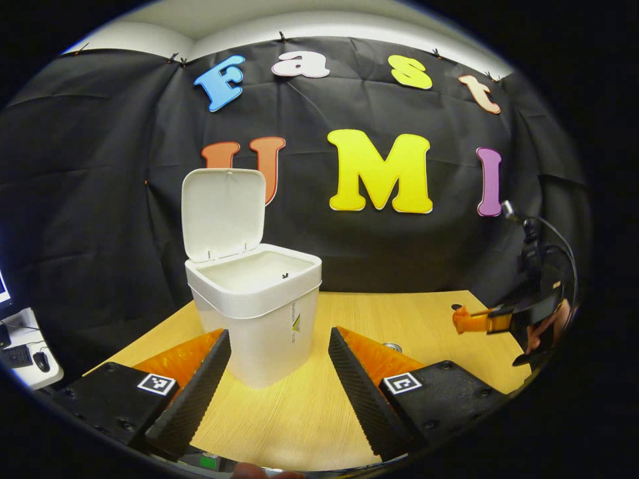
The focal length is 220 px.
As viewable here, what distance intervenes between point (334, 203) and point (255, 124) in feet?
1.345

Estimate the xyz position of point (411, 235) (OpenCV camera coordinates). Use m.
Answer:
(0.294, -0.014, 0.638)

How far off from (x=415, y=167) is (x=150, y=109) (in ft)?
3.461

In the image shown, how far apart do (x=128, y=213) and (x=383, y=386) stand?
2.983 ft

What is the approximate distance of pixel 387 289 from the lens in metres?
0.710

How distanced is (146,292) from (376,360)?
0.938 m

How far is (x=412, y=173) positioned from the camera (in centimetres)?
59.3

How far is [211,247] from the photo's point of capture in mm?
359

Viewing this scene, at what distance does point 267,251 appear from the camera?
17.61 inches

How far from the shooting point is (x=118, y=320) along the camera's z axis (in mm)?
513

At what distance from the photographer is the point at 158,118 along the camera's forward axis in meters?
0.554

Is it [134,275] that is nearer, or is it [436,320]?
[436,320]

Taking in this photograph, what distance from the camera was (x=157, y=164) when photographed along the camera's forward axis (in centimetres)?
60.3

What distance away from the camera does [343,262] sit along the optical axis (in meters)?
0.680

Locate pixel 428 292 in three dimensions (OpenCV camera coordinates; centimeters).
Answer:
(41.8, 21.6, 70.4)

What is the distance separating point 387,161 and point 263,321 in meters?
0.590

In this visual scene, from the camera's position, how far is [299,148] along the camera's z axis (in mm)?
611

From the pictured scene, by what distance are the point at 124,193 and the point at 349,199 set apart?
2.683 ft

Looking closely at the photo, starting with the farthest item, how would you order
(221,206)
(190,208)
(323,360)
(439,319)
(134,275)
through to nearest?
1. (134,275)
2. (439,319)
3. (323,360)
4. (221,206)
5. (190,208)

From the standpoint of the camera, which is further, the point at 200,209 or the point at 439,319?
the point at 439,319

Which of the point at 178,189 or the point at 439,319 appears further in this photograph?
the point at 178,189

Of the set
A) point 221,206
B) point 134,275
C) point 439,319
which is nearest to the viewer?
point 221,206

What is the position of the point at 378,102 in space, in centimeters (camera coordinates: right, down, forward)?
(22.2, -51.9, 55.8)
